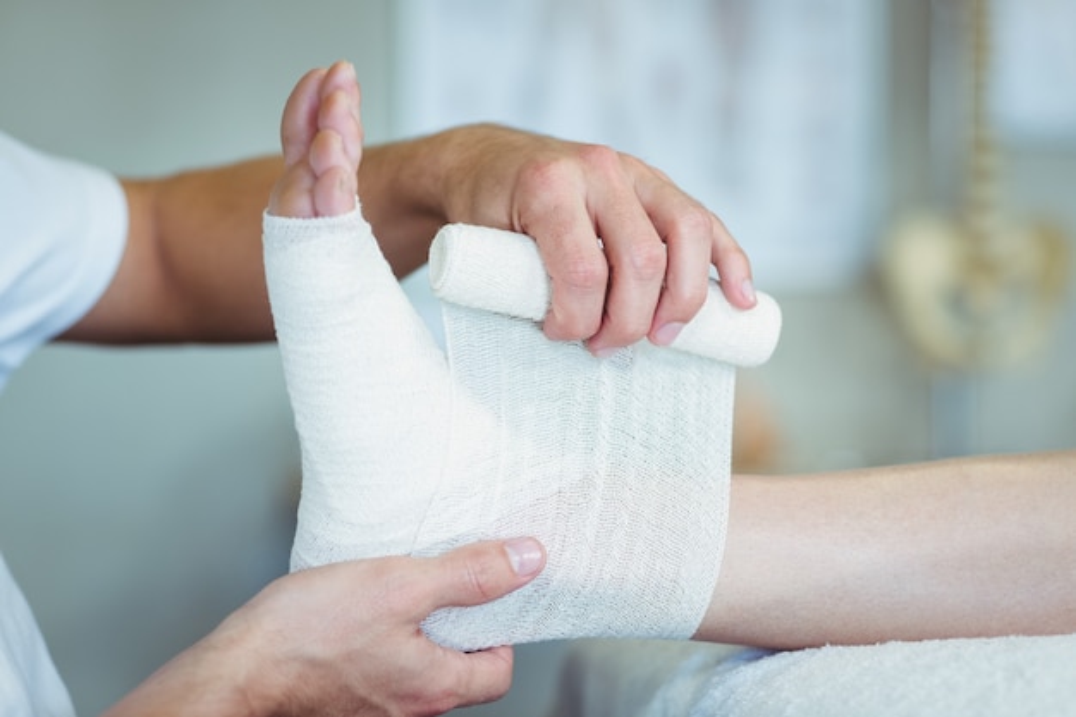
**Question:** What does the rolled bandage at (x=530, y=293) measure lengthwise? Give it in m.
**Answer:** Approximately 0.130 m

**Question:** Along the viewing direction, how far away is the rolled bandage at (x=530, y=293)? Give it in m.
**Answer:** Approximately 0.691 m

